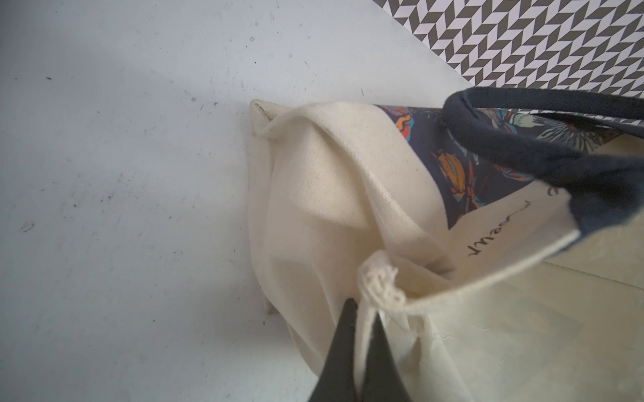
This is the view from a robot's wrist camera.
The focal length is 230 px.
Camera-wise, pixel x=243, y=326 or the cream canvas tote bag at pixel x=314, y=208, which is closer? cream canvas tote bag at pixel x=314, y=208
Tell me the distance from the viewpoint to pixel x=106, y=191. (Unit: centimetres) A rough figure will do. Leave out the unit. 15
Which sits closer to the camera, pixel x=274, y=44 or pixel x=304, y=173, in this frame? pixel x=304, y=173
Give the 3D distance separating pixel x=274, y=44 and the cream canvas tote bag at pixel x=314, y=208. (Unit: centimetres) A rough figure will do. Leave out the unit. 27
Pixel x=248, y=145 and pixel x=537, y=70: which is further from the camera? pixel x=537, y=70
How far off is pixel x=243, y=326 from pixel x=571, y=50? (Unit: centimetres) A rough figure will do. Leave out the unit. 72
